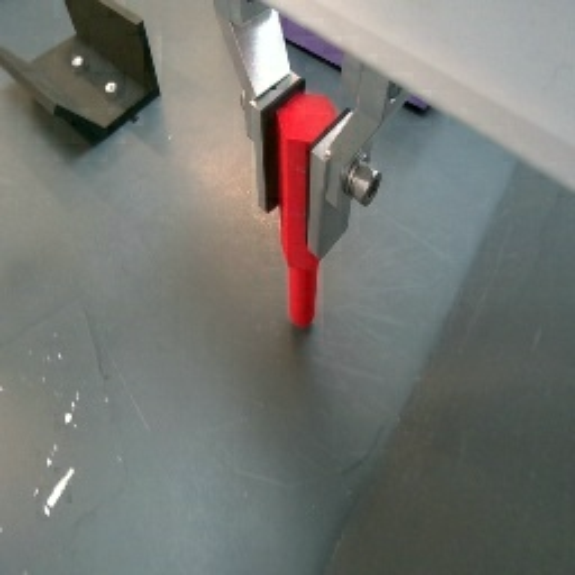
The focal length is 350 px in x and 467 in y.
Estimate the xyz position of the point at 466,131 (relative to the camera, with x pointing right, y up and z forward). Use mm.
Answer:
(149, 94, 281)

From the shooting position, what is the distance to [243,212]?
0.246 meters

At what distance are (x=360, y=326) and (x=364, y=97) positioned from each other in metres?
0.122

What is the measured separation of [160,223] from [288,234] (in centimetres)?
12.8

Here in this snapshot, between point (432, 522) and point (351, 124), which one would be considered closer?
point (351, 124)

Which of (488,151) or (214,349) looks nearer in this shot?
(214,349)

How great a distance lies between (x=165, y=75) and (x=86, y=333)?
0.666 ft

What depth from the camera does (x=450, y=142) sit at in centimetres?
27.5

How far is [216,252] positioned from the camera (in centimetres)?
23.1

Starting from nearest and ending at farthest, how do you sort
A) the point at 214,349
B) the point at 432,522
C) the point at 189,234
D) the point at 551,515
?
the point at 551,515
the point at 432,522
the point at 214,349
the point at 189,234

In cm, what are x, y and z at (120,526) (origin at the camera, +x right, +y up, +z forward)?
(-7.5, -8.4, 16.2)

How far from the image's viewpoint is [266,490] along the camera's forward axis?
0.552ft

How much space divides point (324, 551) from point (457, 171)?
0.713ft

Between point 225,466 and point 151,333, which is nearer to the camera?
point 225,466

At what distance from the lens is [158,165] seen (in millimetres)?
269

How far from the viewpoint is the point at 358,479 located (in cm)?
17.0

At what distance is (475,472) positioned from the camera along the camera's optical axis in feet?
0.432

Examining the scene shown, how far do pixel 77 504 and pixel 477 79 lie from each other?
200 millimetres

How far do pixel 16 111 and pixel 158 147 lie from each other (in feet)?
0.450

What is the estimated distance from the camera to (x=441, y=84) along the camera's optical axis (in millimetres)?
67

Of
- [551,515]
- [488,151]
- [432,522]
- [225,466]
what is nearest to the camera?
[551,515]

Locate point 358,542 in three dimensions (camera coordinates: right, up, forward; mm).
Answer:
(32, -81, 146)

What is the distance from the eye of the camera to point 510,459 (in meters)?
0.126
